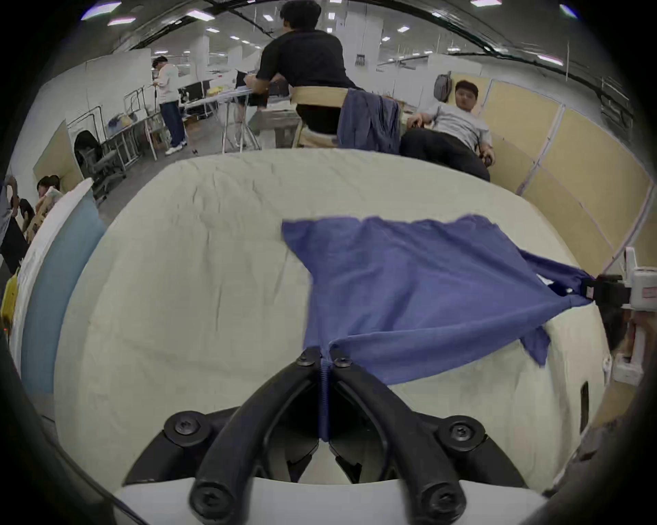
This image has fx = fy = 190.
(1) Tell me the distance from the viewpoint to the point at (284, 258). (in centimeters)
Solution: I'd estimate 30.1 cm.
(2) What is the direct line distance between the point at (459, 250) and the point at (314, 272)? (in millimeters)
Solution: Best guess: 284 mm.
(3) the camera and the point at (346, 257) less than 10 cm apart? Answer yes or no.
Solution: No.
